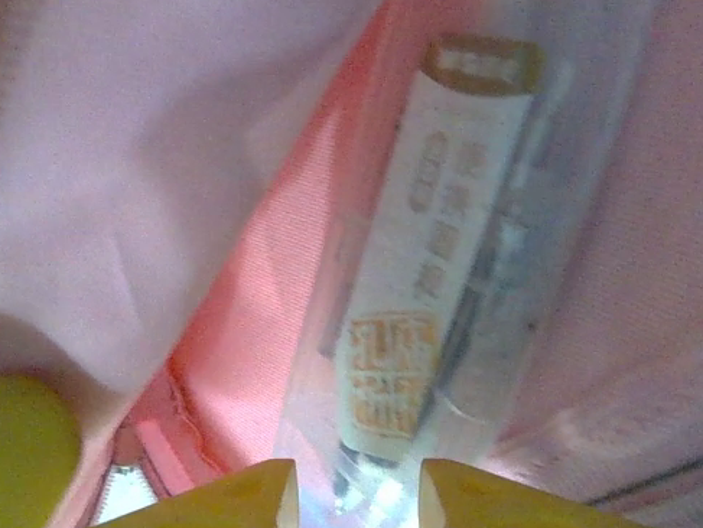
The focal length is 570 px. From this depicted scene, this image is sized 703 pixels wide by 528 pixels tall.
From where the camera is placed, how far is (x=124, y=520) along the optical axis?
0.229 feet

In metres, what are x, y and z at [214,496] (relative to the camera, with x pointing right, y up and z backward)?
(-0.019, -0.032, -0.076)

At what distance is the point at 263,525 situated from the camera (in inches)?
2.69

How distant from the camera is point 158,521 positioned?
0.230 feet

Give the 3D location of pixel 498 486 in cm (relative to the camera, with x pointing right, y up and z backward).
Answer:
(2.1, -3.1, -7.8)

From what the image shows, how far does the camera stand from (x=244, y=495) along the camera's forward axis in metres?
0.077

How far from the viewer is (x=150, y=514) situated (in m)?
0.071

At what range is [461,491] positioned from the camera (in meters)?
0.077

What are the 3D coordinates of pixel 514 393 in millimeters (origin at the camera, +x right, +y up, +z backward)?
(31, -25, -107)

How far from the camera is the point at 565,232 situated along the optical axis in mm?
94

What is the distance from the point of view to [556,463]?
10.6 centimetres

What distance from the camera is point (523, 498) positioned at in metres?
0.074
